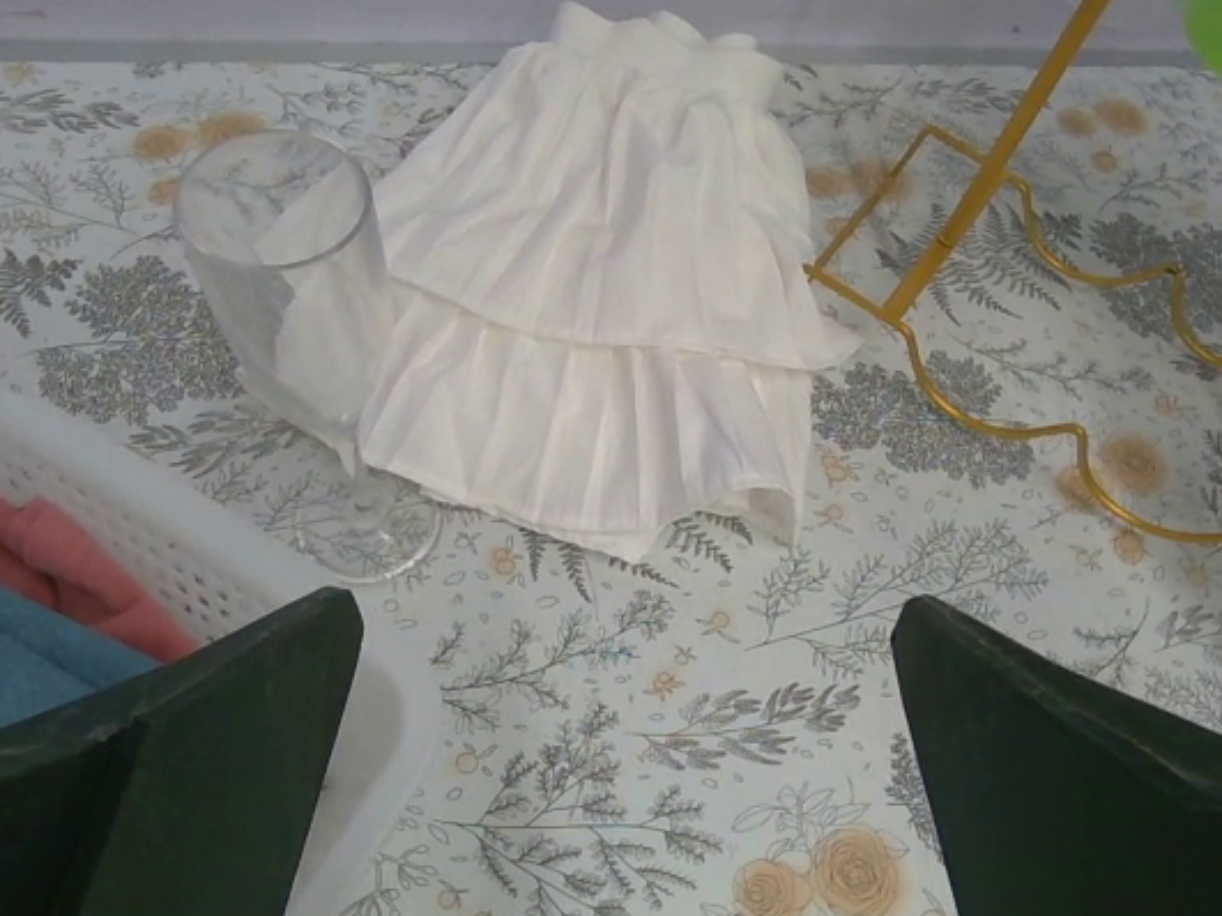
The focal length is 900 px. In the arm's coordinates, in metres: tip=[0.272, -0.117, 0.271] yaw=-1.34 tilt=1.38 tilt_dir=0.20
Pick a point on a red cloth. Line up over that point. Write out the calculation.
Red cloth: pixel (26, 548)
Spot straight below the gripper: (542, 839)
Offset right in the picture ≈ -0.197 m
Offset up in the picture ≈ 0.085 m
Picture right, in the arm's axes = (cos(yaw), sin(yaw)) = (cos(-1.34), sin(-1.34)) = (0.229, -0.973)
Picture up, in the arm's axes = (-sin(yaw), cos(yaw)) = (0.973, 0.229)
Move = offset right × picture right + offset up × picture up = -0.197 × (0.229, -0.973) + 0.085 × (0.973, 0.229) = (0.038, 0.211) m
New position = tip + move = (0.272, -0.117) + (0.038, 0.211) = (0.310, 0.094) m
Distance to move = √(0.038² + 0.211²) = 0.214 m
Lined up to begin with (within 0.02 m)? 0.214 ≥ 0.02, so no
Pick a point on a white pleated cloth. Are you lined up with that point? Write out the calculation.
White pleated cloth: pixel (611, 341)
Spot straight below the gripper: (542, 839)
Offset right in the picture ≈ 0.020 m
Offset up in the picture ≈ 0.224 m
Picture right, in the arm's axes = (cos(yaw), sin(yaw)) = (cos(-1.34), sin(-1.34)) = (0.229, -0.973)
Picture up, in the arm's axes = (-sin(yaw), cos(yaw)) = (0.973, 0.229)
Move = offset right × picture right + offset up × picture up = 0.020 × (0.229, -0.973) + 0.224 × (0.973, 0.229) = (0.223, 0.032) m
New position = tip + move = (0.272, -0.117) + (0.223, 0.032) = (0.495, -0.085) m
Distance to move = √(0.223² + 0.032²) = 0.225 m
Lined up (within 0.02 m)? 0.225 ≥ 0.02, so no
